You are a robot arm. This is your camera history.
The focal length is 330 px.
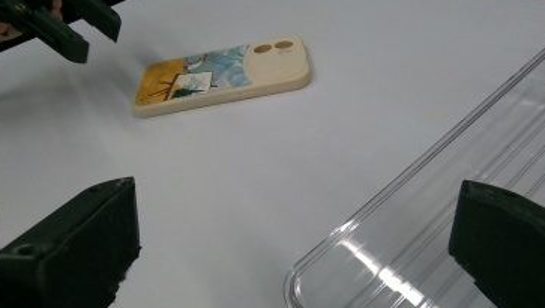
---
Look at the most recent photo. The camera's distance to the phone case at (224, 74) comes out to 30.7 cm.
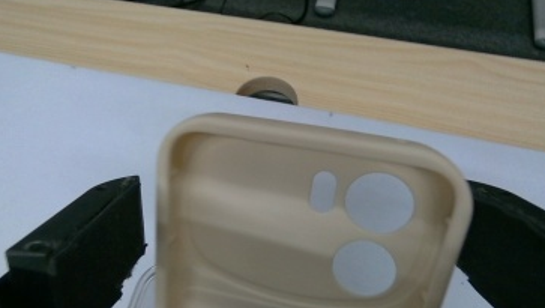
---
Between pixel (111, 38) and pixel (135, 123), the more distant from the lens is pixel (111, 38).
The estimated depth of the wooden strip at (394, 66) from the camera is 26.3 cm.
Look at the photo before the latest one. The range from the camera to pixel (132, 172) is 25.7 cm.
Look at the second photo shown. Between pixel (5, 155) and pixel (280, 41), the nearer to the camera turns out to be pixel (5, 155).
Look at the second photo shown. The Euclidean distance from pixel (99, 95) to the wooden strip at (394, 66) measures 22.8 cm.
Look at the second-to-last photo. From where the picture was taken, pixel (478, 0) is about 34.3 cm away.
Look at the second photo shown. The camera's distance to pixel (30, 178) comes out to 21.4 cm.
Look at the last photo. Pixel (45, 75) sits 25.3 cm from the camera.
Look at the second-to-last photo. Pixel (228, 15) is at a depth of 42.4 cm.
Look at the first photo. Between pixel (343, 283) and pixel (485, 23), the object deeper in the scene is pixel (485, 23).
